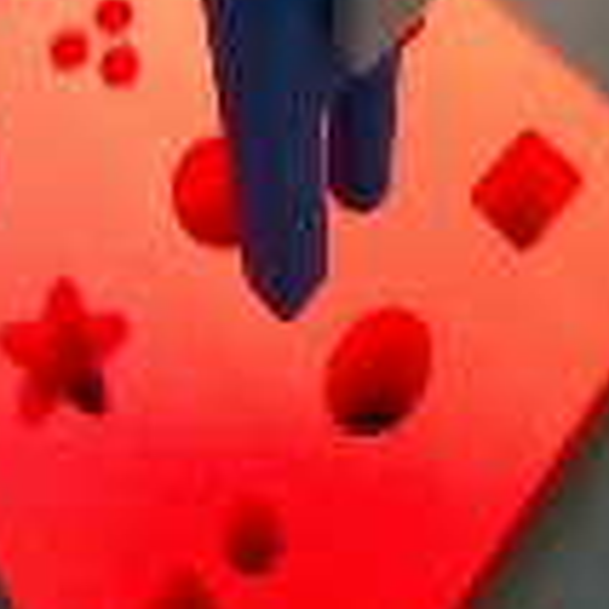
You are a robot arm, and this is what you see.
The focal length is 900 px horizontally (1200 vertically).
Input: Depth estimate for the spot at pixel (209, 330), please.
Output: Approx. 0.275 m.
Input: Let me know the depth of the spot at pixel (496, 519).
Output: Approx. 0.257 m.
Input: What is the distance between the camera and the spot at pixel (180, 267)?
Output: Approx. 0.284 m.
